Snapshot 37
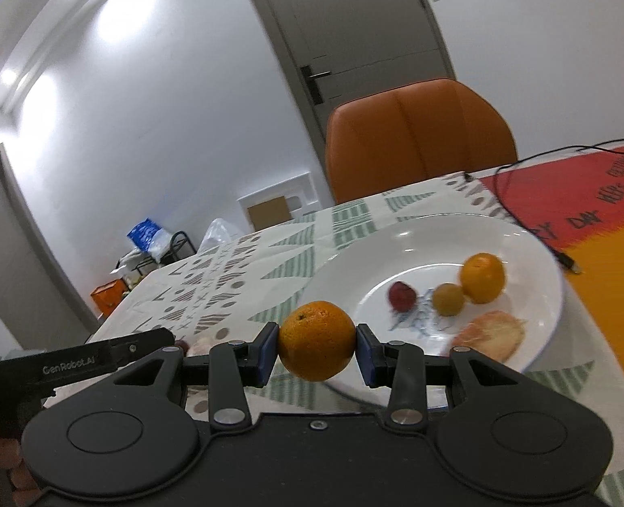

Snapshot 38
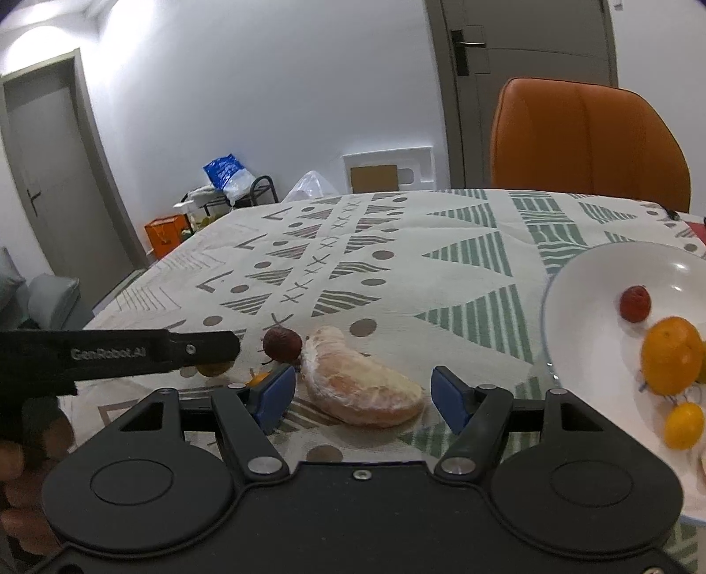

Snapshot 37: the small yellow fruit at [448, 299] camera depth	20.0 cm
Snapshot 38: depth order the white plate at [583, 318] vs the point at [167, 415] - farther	The white plate at [583, 318]
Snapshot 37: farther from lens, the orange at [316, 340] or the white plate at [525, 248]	The white plate
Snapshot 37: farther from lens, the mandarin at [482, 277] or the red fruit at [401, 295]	The red fruit
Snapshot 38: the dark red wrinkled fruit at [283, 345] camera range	19.7 cm
